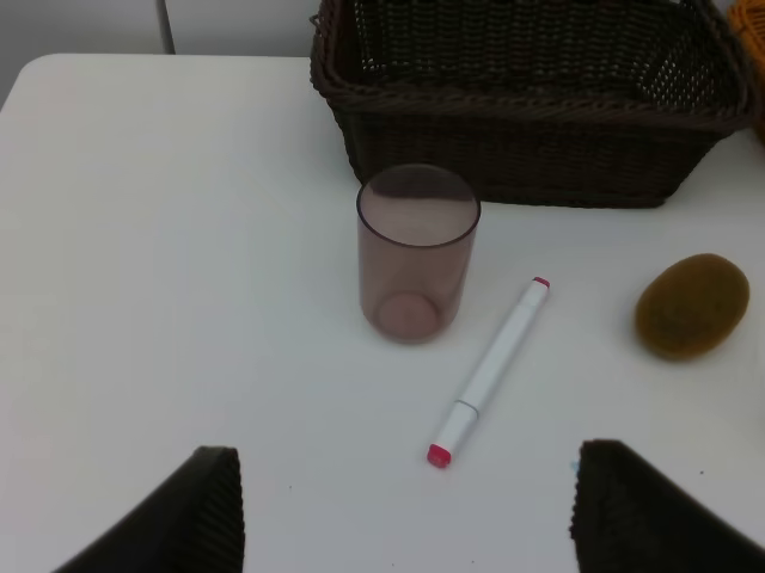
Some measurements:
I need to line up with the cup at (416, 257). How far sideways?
1.3 cm right
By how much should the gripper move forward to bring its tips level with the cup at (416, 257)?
27.3 cm
